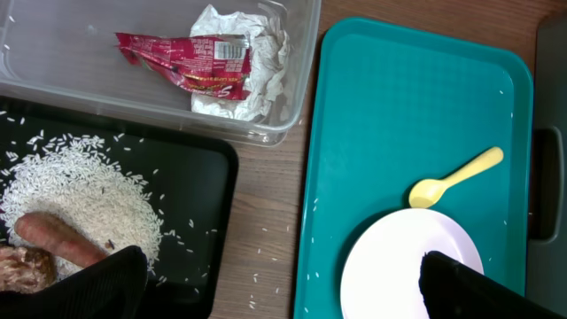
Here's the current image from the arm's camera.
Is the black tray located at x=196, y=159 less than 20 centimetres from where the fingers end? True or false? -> false
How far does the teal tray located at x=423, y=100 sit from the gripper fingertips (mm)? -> It's 355 millimetres.
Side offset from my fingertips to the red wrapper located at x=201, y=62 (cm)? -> Estimate: 8.1 centimetres to the left.
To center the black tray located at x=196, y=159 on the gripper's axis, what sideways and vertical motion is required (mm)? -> You'd move 98 millimetres to the left and 68 millimetres down.
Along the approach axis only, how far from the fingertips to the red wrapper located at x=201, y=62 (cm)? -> 22.4 centimetres from the fingertips.
